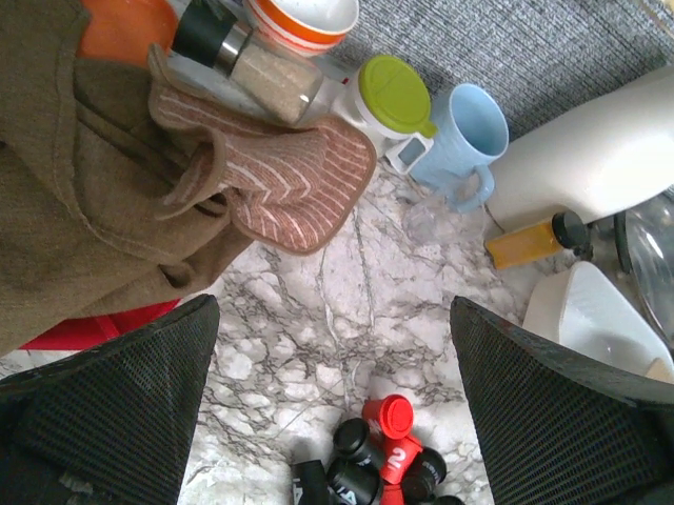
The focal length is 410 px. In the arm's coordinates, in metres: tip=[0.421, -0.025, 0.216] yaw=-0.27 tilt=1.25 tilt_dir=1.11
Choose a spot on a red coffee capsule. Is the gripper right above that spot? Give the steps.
Red coffee capsule: at (390, 416)
Going straight down, the gripper lands at: (193, 350)
Error right in the image ~ 0.159 m
Error up in the image ~ -0.049 m
Image right, in the arm's axes = (cos(yaw), sin(yaw)) = (cos(-0.27), sin(-0.27)) = (0.964, -0.267)
Image up, in the arm's axes = (-sin(yaw), cos(yaw)) = (0.267, 0.964)
Move = error right * image right + error up * image up = 0.159 * (0.964, -0.267) + (-0.049) * (0.267, 0.964) = (0.140, -0.090) m
New position = tip + move = (0.421, -0.025) + (0.140, -0.090) = (0.561, -0.115) m
Distance to move = sqrt(0.140**2 + (-0.090)**2) = 0.166 m
Lined up (within 0.02 m)? 0.166 >= 0.02, so no
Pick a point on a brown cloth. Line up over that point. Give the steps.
Brown cloth: at (90, 167)
Going straight down, the gripper lands at: (193, 350)
Error right in the image ~ -0.090 m
Error up in the image ~ 0.105 m
Image right, in the arm's axes = (cos(yaw), sin(yaw)) = (cos(-0.27), sin(-0.27)) = (0.964, -0.267)
Image up, in the arm's axes = (-sin(yaw), cos(yaw)) = (0.267, 0.964)
Move = error right * image right + error up * image up = -0.090 * (0.964, -0.267) + 0.105 * (0.267, 0.964) = (-0.059, 0.125) m
New position = tip + move = (0.421, -0.025) + (-0.059, 0.125) = (0.362, 0.100) m
Distance to move = sqrt((-0.059)**2 + 0.125**2) = 0.138 m
Lined up before the move (within 0.02 m)? 0.138 >= 0.02, so no
